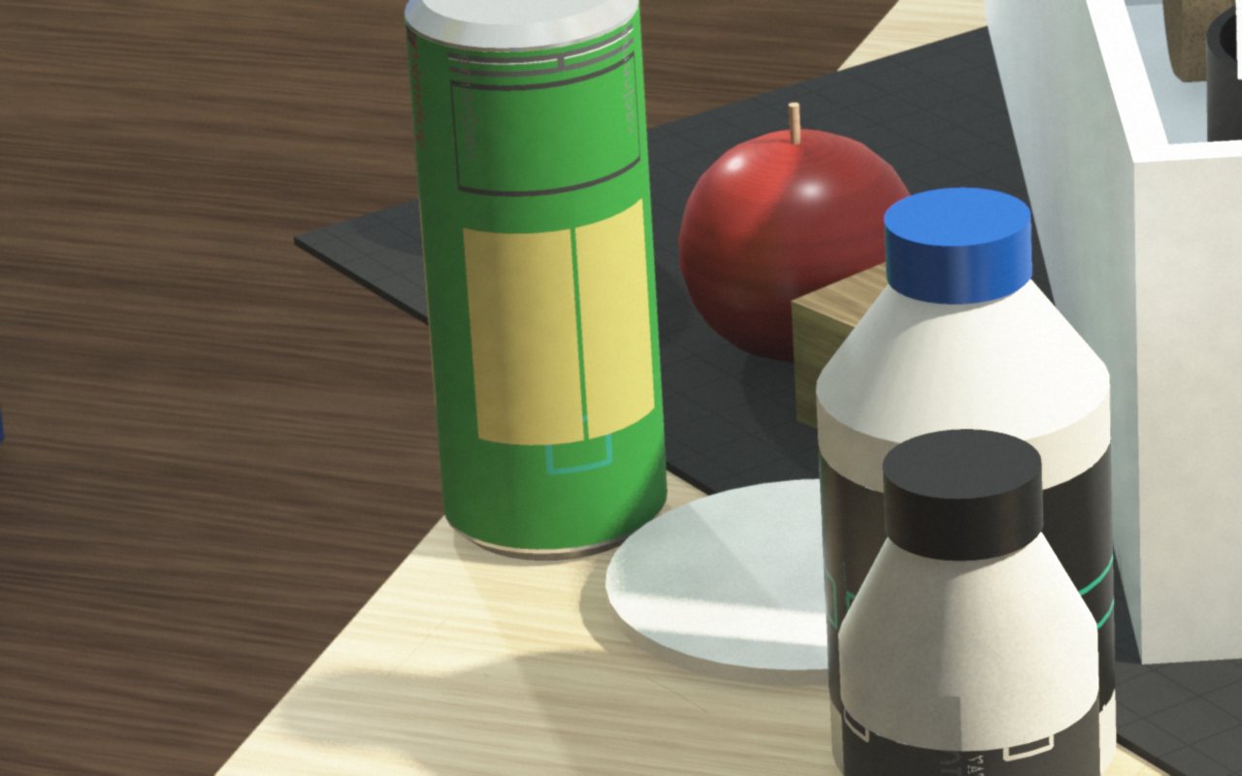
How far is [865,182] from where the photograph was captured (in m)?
1.283

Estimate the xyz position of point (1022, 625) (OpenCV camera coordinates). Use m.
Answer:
(0.075, 0.044, 0.982)

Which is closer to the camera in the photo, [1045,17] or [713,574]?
[713,574]

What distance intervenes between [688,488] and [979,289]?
20.1 cm

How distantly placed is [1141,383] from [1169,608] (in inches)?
2.17

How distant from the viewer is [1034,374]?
1.069 m

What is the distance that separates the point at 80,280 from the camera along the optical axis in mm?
3158

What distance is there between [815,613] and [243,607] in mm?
1599

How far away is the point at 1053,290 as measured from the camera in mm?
1334

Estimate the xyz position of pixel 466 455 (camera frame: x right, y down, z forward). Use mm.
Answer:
(-36, 16, 1215)

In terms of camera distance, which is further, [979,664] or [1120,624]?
[1120,624]

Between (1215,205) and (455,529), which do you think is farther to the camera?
(455,529)

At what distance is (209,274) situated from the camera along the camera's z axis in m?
3.156

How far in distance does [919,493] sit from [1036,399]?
0.097 m

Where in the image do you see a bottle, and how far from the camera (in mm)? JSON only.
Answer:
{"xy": [967, 625], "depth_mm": 980}

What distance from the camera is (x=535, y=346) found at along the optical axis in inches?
47.02

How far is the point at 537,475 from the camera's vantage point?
120.8 cm

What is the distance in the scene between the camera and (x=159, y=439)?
116.10 inches
